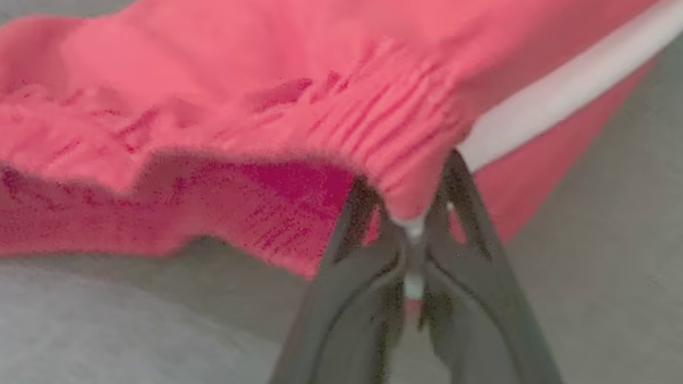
The estimated distance from the surface at [647, 112] to the surface at [3, 1] is 36.3 centimetres.
The depth of the surface at [60, 293] is 19.5 centimetres.
From where the picture was taken, the surface at [36, 214] is about 20.3 centimetres away.
The front-to-back separation from the surface at [167, 277] back to the surface at [647, 112] is 5.3 centimetres.
The real-world distance between the surface at [60, 293] and the surface at [93, 275] is approximately 1.0 centimetres.
From the lens, the surface at [93, 275] is about 20.0 centimetres away.
